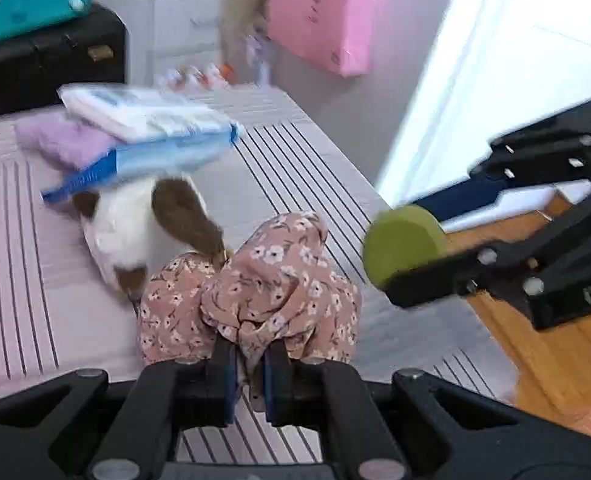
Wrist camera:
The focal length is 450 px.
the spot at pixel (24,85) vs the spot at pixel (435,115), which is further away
The spot at pixel (435,115) lies farther out.

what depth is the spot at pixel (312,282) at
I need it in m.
The depth is 0.140 m.

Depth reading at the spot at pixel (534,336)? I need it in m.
It's roughly 1.195 m from the lens.

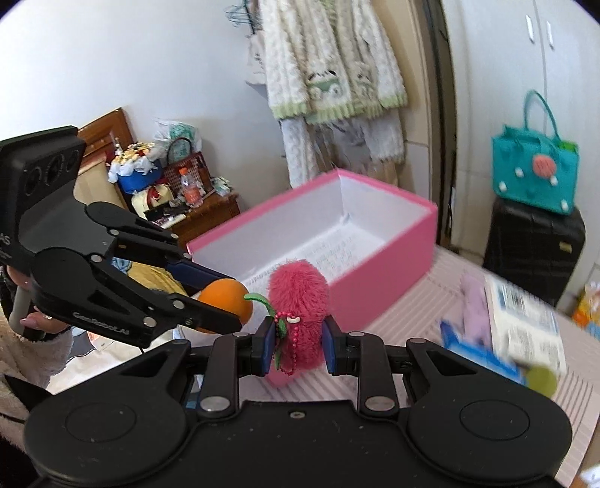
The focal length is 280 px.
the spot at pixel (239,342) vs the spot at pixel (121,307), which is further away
The spot at pixel (121,307) lies farther out.

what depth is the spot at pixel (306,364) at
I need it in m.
The depth is 0.138 m.

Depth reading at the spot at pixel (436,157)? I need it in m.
It's roughly 1.146 m from the lens.

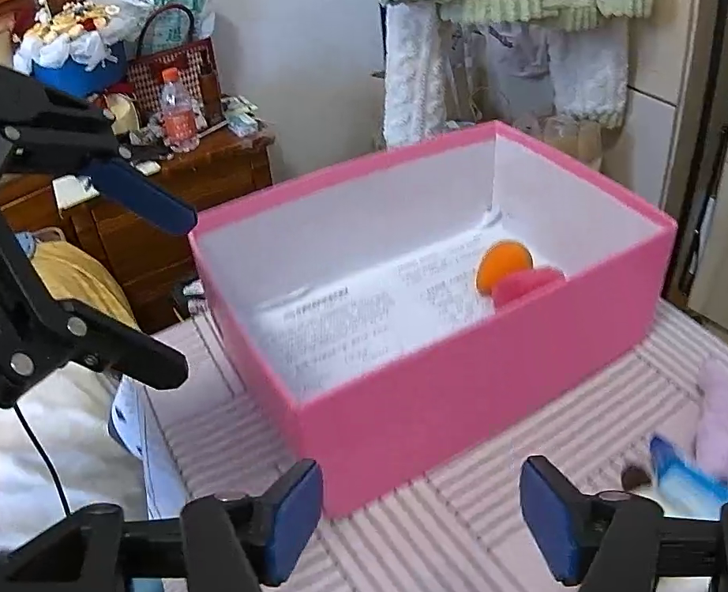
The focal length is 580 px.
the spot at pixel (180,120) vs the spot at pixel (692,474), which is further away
The spot at pixel (180,120) lies farther out.

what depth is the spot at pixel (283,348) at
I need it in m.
The depth is 0.451 m.

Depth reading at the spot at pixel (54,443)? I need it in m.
It's roughly 0.687 m from the lens.

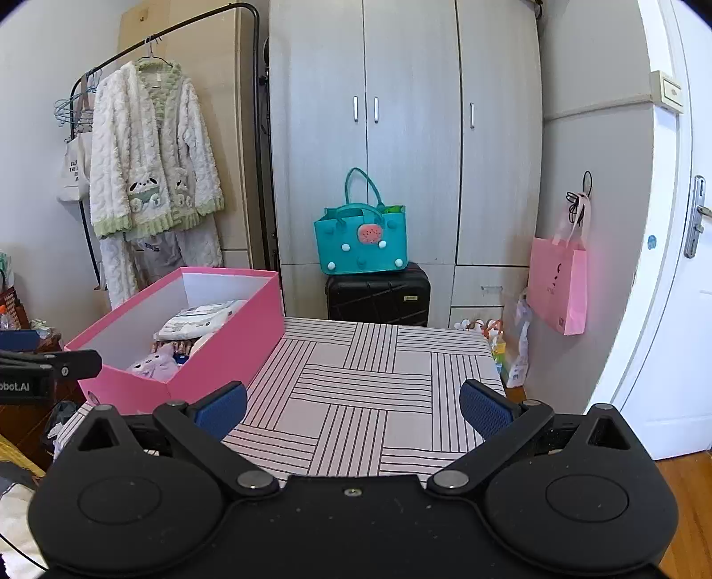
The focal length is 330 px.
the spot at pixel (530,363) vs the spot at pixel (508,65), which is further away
The spot at pixel (530,363) lies farther out.

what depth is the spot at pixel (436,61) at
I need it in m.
The depth is 0.931 m.

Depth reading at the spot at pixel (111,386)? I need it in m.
It's roughly 0.288 m from the lens.

